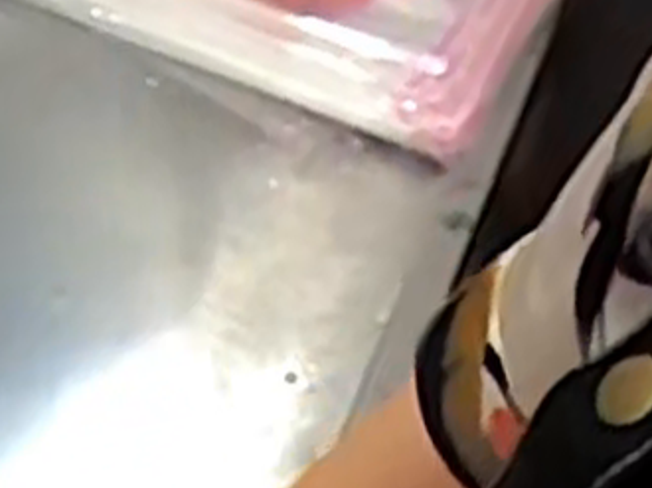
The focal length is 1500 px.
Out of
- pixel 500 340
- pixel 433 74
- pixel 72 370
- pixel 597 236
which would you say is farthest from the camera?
pixel 433 74

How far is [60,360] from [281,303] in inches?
4.87

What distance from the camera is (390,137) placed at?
0.90 metres

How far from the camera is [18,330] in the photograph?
2.639 ft

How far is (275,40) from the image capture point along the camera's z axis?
0.97 m

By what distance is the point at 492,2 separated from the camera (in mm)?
947

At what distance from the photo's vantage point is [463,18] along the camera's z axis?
0.94 metres

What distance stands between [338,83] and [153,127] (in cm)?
11.9

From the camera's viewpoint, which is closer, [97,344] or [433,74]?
[97,344]

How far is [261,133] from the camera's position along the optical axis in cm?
91.8

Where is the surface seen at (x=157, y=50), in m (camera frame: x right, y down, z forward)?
(-0.112, -0.128, 0.980)

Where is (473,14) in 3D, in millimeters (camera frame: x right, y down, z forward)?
(92, -144, 938)

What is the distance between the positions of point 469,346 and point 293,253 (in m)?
0.45

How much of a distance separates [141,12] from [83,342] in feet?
0.92

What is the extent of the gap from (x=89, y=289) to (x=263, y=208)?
4.67 inches

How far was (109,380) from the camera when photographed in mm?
790

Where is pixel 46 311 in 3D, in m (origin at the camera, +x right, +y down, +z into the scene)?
(-0.154, 0.037, 0.818)

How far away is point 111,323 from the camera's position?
2.695 feet

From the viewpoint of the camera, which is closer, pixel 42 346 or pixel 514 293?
pixel 514 293

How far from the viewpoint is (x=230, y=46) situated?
0.97 meters

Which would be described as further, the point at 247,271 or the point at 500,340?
the point at 247,271

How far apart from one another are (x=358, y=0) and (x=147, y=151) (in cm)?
18.9

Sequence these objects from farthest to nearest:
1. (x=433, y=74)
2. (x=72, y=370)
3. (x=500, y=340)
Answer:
(x=433, y=74) → (x=72, y=370) → (x=500, y=340)
